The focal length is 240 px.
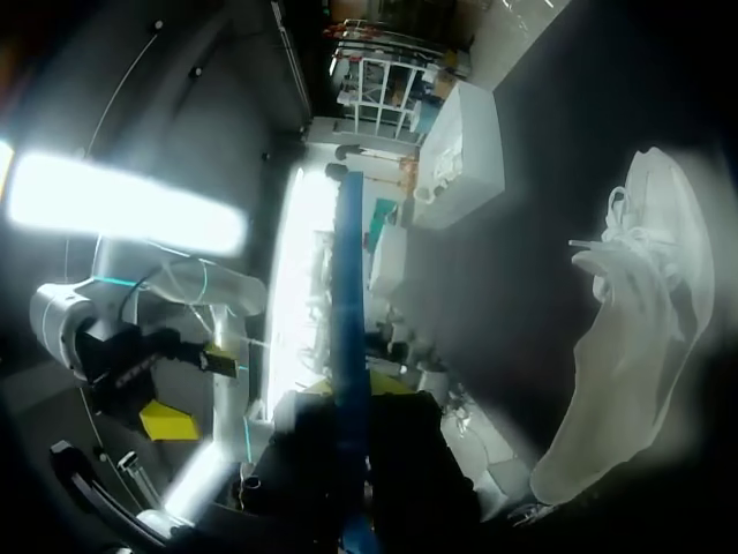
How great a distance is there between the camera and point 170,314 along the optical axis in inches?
95.43

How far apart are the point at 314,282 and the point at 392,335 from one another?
191.8 centimetres

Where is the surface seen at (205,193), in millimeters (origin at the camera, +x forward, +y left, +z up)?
(2844, 2244, 1227)

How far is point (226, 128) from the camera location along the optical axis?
2.736m

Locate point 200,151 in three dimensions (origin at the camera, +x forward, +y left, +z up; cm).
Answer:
(240.1, 215.2, 168.9)

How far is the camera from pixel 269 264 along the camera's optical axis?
15.359 ft

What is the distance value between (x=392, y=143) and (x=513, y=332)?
5.303 meters

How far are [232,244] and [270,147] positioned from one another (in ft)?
7.119

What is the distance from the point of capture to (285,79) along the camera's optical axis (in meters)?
3.306

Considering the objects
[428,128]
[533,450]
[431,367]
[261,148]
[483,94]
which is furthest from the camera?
[261,148]

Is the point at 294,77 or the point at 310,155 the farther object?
the point at 310,155

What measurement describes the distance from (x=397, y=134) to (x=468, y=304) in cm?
492.4

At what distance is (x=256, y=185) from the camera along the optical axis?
168.66 inches

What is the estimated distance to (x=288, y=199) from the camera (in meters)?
4.693

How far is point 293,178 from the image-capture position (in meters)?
4.708

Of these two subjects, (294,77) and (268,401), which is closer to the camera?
(294,77)

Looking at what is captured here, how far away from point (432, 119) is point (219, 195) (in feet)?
11.304

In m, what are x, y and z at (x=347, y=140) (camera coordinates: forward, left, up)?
(4.692, 0.298, 3.001)

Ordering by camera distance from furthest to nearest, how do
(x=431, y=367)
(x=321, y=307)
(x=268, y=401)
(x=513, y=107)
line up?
1. (x=268, y=401)
2. (x=431, y=367)
3. (x=321, y=307)
4. (x=513, y=107)

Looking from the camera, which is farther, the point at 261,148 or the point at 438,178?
the point at 261,148

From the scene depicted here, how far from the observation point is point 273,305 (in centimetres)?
461.4

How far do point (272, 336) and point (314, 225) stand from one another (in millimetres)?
2379

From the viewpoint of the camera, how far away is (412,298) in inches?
40.49
